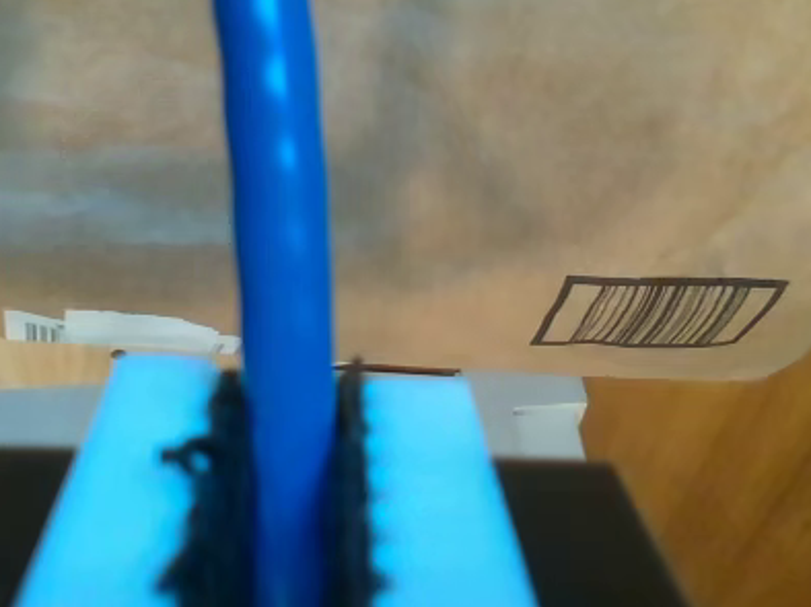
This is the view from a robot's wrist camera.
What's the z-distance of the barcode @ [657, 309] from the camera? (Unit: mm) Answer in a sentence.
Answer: The range from the camera to the barcode @ [657, 309] is 393 mm.
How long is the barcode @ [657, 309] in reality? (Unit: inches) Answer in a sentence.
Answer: The actual length of the barcode @ [657, 309] is close to 2.8 in.
